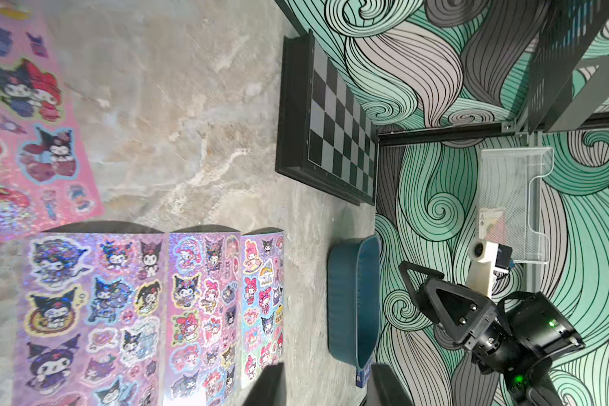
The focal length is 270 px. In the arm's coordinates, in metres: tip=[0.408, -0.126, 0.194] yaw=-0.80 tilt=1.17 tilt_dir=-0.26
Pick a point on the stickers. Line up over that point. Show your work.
Stickers: pixel (90, 330)
Going straight down, the gripper lands at: (70, 308)
Error right in the picture: about 0.011 m
Error up in the picture: about -0.016 m
Picture right, in the arm's axes = (cos(yaw), sin(yaw)) = (cos(-0.80), sin(-0.80)) = (0.697, -0.717)
Picture up, in the arm's axes = (-sin(yaw), cos(yaw)) = (0.717, 0.697)
Move = error right * picture right + error up * picture up = 0.011 * (0.697, -0.717) + (-0.016) * (0.717, 0.697) = (-0.004, -0.019) m
New position = tip + move = (0.408, -0.126) + (-0.004, -0.019) = (0.404, -0.145) m
Distance to move = sqrt((-0.004)^2 + (-0.019)^2) = 0.019 m
Already lined up (within 0.02 m)? 0.019 < 0.02, so yes
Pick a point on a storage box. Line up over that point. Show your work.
Storage box: pixel (344, 300)
Going straight down, the gripper lands at: (70, 308)
Error right in the picture: about 0.384 m
Error up in the picture: about -0.079 m (measured parallel to the ground, though from here the point appears above the landing spot)
Picture right, in the arm's axes = (cos(yaw), sin(yaw)) = (cos(-0.80), sin(-0.80)) = (0.697, -0.717)
Picture up, in the arm's axes = (-sin(yaw), cos(yaw)) = (0.717, 0.697)
Move = error right * picture right + error up * picture up = 0.384 * (0.697, -0.717) + (-0.079) * (0.717, 0.697) = (0.211, -0.330) m
New position = tip + move = (0.408, -0.126) + (0.211, -0.330) = (0.619, -0.456) m
Distance to move = sqrt(0.211^2 + (-0.330)^2) = 0.392 m
Already lined up (within 0.02 m)? 0.392 >= 0.02, so no
